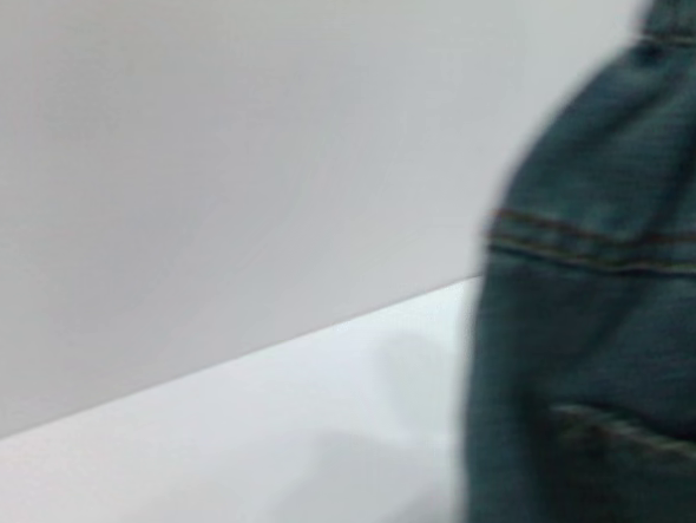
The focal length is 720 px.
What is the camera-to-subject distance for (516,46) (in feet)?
1.523

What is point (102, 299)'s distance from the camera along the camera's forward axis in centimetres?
32.3

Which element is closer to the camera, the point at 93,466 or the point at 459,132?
the point at 93,466

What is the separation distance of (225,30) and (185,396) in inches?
7.12

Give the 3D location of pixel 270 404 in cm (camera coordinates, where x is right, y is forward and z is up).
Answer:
(-4.0, 37.3, -7.4)

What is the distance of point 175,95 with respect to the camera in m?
0.301

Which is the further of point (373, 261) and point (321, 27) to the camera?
point (373, 261)

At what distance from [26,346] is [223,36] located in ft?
0.511

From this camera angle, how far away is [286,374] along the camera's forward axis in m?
0.401

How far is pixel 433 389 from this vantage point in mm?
415

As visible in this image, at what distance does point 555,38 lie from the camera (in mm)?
493

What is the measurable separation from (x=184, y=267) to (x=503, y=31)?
9.76 inches

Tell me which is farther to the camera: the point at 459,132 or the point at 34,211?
the point at 459,132

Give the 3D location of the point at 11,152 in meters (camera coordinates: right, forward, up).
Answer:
(-0.123, 0.263, 0.040)

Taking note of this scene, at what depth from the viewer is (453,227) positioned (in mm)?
510

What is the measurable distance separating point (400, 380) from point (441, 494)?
0.305ft

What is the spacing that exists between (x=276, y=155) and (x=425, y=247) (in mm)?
170

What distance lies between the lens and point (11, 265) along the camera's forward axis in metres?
0.284

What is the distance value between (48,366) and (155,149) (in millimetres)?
107

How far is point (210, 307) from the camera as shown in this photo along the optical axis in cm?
37.3

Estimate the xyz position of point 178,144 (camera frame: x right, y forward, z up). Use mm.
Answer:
(-73, 313, 51)
